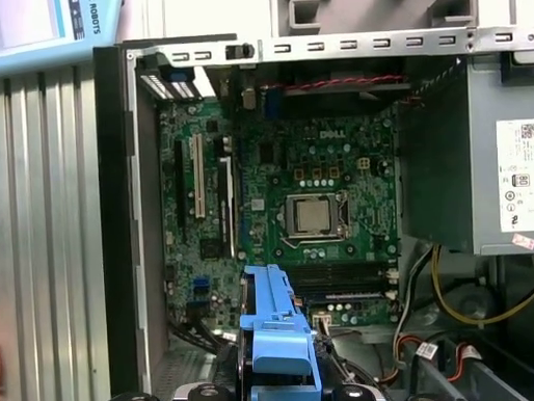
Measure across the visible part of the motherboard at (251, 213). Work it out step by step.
Actual size ≈ 24.3 cm
Opposite edges: (163, 216), (396, 210)
Apparent size = √((396 − 163)² + (216 − 210)²) = 233 px
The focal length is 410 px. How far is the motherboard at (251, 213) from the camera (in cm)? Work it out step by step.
Distance from the camera = focal length × actual size / apparent size = 410 × 24.3 / 233 = 42.8 cm
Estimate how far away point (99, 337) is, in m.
0.458
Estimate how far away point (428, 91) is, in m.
0.352
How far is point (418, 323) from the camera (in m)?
0.435
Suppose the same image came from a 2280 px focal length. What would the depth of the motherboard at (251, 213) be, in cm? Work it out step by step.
Distance from the camera = focal length × actual size / apparent size = 2280 × 24.3 / 233 = 237.8 cm
